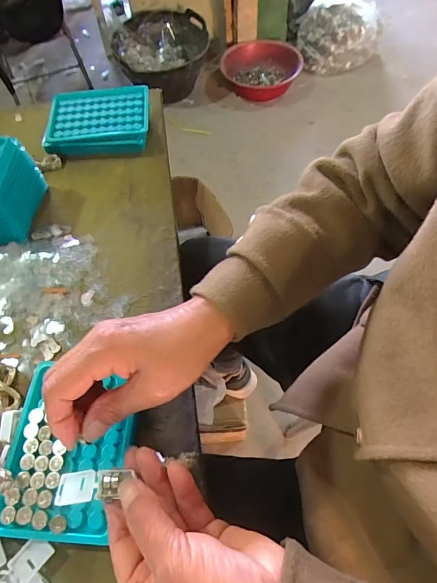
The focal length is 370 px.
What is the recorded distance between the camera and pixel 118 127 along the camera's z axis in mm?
473

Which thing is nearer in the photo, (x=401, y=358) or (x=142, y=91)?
(x=401, y=358)

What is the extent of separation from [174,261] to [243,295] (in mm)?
146

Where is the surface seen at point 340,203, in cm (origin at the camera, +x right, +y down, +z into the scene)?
(9.9, -7.1, 30.1)

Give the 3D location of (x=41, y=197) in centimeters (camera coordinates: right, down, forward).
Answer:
(-20.8, -11.1, 43.7)

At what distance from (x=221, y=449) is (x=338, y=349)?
2.210ft

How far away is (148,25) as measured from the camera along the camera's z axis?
5.452 feet

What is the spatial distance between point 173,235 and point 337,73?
1.766m

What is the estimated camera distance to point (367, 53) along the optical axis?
170.6 centimetres

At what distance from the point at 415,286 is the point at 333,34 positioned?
180.0 centimetres

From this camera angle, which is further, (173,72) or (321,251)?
(173,72)

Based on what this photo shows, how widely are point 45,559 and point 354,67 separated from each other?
2.086 m

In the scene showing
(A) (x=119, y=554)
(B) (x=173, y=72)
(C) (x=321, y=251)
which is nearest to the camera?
(A) (x=119, y=554)

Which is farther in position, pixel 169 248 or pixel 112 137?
pixel 112 137

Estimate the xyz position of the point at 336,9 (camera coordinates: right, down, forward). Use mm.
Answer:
(506, -1214, 1601)

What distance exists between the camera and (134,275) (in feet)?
1.289

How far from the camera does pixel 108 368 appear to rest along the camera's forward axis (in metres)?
0.238

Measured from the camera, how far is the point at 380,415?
23.6 centimetres

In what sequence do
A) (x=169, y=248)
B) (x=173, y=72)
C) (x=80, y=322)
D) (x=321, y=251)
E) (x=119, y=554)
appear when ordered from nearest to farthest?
(x=119, y=554) < (x=321, y=251) < (x=80, y=322) < (x=169, y=248) < (x=173, y=72)

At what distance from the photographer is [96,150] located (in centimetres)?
47.8

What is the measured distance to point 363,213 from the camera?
0.304m

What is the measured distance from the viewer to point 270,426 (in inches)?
38.77

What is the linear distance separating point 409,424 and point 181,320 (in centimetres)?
15.8
